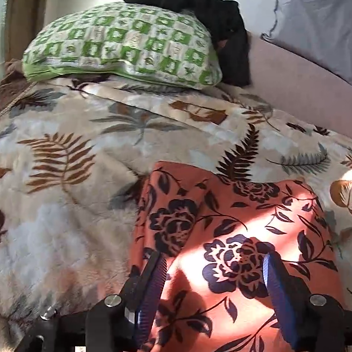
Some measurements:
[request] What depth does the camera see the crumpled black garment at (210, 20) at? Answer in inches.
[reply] ~21.4 in.
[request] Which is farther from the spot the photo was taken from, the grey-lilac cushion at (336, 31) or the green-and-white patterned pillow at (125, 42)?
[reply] The grey-lilac cushion.
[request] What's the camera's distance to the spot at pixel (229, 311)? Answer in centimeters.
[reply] ~16.2 cm.
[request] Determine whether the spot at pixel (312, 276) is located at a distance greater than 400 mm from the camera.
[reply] No.
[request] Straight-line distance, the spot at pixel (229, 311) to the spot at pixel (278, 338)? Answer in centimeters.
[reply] ~5.1 cm.
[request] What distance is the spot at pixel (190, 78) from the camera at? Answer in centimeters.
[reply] ~49.1 cm.
